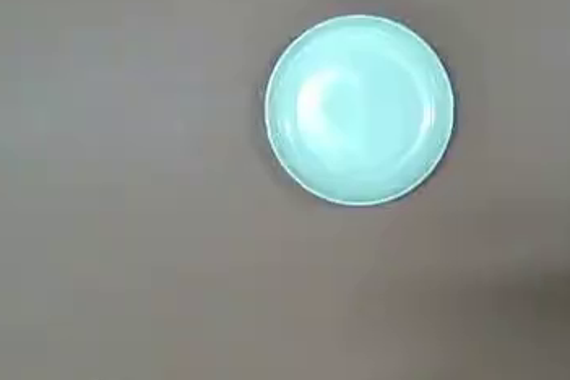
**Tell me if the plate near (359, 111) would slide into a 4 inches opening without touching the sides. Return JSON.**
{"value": false}

